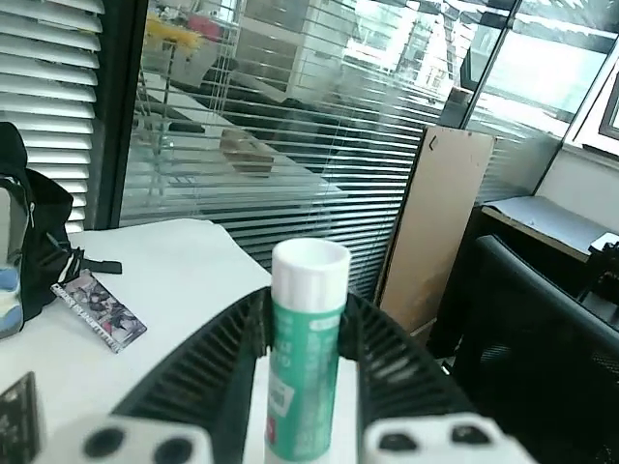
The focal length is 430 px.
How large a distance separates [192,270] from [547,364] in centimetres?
47.3

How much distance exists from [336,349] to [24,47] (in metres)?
0.55

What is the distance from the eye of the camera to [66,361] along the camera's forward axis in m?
0.43

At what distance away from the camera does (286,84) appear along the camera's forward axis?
0.76 metres

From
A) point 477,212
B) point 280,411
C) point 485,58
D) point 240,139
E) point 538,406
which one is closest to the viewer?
point 280,411

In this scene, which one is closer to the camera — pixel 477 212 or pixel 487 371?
pixel 487 371

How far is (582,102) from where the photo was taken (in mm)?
1635

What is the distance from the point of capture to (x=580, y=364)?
1.489ft

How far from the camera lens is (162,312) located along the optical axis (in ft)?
1.76

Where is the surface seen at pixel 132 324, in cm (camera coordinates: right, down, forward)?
(-20.7, 10.3, 48.8)

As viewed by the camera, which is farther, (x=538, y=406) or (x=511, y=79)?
(x=511, y=79)

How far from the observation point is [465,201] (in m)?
1.28

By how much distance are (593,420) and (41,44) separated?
0.74 metres

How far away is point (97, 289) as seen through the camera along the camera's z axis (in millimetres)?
486

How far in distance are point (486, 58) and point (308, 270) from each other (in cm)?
115.6

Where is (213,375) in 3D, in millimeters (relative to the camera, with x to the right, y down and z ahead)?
(-23, 31, 95)

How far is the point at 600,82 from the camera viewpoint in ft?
5.25
